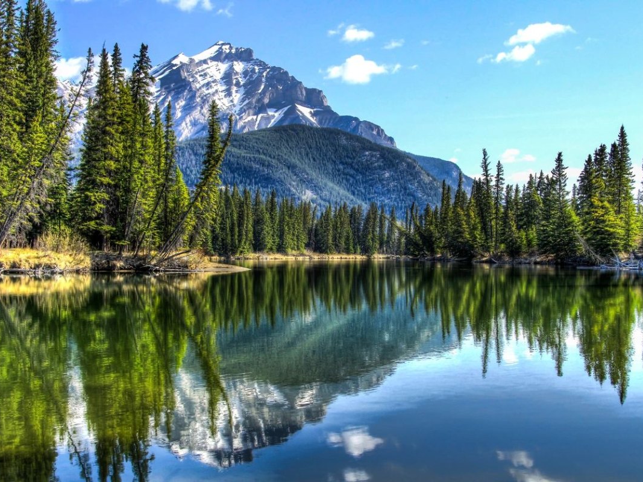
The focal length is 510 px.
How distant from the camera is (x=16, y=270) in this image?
136 ft

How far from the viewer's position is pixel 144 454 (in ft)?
24.2

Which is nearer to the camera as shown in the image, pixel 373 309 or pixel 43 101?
pixel 373 309

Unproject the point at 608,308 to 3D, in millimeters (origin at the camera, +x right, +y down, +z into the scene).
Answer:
(12985, 3065, 22837)

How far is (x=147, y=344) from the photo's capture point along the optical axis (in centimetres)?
1521

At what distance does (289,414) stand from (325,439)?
1.33 meters

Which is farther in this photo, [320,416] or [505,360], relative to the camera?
[505,360]

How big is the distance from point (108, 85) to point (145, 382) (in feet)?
146

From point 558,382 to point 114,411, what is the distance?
9378 millimetres

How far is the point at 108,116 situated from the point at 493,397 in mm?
46284

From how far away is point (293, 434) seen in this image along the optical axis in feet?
27.4

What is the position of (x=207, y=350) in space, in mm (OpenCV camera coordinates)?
(-3304, 3158, 14650)

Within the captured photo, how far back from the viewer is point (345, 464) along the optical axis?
23.1ft

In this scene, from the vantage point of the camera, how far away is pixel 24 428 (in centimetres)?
818

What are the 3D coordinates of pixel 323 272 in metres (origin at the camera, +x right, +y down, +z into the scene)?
(0.30, 3.85, 62.81)

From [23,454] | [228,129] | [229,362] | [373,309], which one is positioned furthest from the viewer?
[228,129]

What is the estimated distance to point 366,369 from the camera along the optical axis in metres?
12.8

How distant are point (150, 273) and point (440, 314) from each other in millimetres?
33582

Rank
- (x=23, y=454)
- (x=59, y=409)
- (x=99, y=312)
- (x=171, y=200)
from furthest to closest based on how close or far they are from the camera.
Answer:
1. (x=171, y=200)
2. (x=99, y=312)
3. (x=59, y=409)
4. (x=23, y=454)

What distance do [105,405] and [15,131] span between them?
134 feet

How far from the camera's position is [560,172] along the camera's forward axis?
76746 millimetres

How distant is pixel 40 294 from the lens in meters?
26.8

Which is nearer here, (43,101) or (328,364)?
(328,364)
